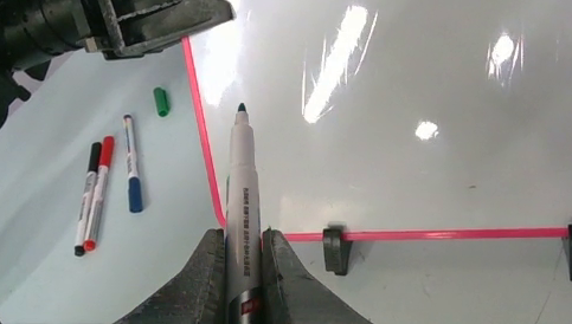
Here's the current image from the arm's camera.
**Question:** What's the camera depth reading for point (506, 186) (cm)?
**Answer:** approximately 33 cm

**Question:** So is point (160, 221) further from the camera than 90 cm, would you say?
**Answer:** no

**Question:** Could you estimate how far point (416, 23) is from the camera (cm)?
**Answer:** approximately 32 cm

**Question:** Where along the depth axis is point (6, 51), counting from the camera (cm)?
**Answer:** approximately 39 cm

